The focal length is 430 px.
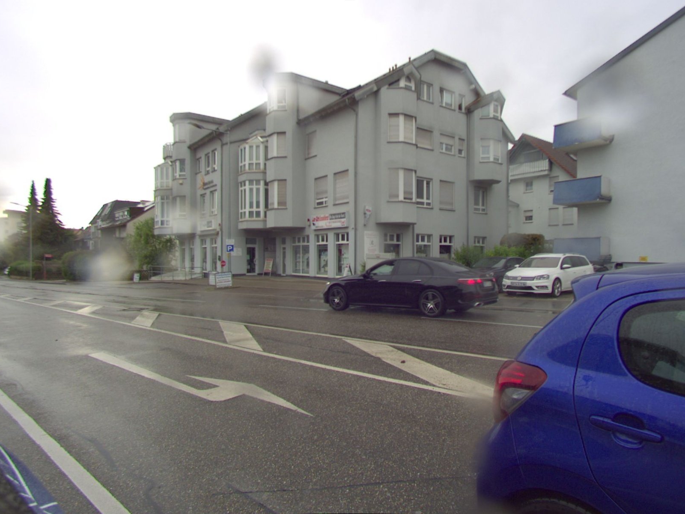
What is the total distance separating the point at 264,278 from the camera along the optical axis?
29.0 metres

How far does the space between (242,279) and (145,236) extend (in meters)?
17.1

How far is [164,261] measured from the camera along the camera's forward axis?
41692 millimetres

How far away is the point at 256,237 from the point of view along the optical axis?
30.0 metres

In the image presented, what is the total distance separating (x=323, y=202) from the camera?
2479 cm

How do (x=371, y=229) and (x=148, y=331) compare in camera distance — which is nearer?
(x=148, y=331)

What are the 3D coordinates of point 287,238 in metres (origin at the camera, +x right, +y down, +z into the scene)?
(-3.56, -1.16, 28.07)

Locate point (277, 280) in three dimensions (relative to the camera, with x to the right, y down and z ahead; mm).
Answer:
(-4115, 1419, 27050)

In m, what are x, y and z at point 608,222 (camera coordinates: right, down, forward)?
(12.19, -1.52, 19.28)

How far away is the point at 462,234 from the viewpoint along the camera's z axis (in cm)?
2689

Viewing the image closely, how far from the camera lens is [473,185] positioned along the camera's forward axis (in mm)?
27623

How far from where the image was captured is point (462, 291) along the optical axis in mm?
9487

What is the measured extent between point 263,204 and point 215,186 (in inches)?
192

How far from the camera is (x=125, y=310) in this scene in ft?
44.6

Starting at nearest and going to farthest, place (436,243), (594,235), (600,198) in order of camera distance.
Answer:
(600,198), (594,235), (436,243)

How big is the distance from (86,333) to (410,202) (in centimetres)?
1660

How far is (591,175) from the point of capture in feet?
65.2

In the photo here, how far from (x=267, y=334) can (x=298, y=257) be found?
6.17 metres

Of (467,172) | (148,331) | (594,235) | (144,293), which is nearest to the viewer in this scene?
(148,331)

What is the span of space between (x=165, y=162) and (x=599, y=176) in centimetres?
3129

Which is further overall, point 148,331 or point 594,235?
point 594,235

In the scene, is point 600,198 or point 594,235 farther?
point 594,235

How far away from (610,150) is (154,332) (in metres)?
20.1
